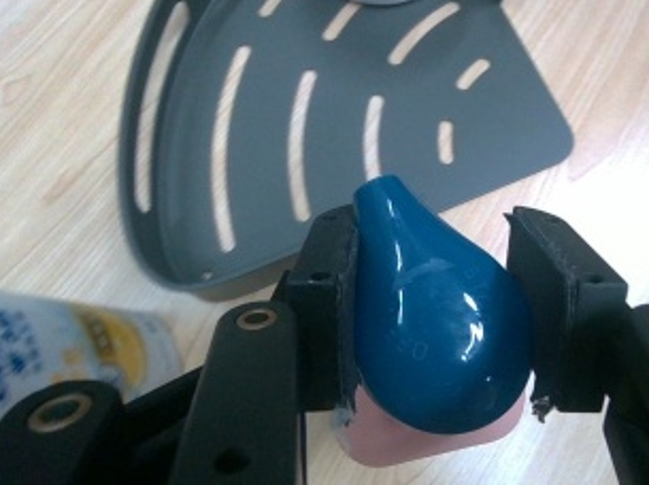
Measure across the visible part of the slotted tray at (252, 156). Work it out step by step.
Real span ≈ 21.5 cm
Edges: (120, 156), (507, 24)
Span in the image = sqrt((507 - 120)^2 + (156 - 24)^2) = 409 px
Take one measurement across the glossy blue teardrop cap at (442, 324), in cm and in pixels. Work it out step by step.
Real span ≈ 4.4 cm
Edges: (442, 220), (442, 432)
Span in the image = 432 - 220 = 212 px
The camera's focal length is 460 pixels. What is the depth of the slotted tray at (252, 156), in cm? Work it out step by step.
Depth = focal length * real span / span in the image = 460 * 21.5 / 409 = 24.2 cm
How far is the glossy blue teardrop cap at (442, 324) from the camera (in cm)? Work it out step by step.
Depth = focal length * real span / span in the image = 460 * 4.4 / 212 = 9.5 cm
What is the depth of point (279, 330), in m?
0.070
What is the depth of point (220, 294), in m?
0.224
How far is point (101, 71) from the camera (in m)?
0.252
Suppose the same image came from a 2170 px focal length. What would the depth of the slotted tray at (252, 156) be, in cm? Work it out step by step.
Depth = focal length * real span / span in the image = 2170 * 21.5 / 409 = 114.1 cm
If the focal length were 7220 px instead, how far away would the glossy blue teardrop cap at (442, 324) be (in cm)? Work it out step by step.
Depth = focal length * real span / span in the image = 7220 * 4.4 / 212 = 149.8 cm
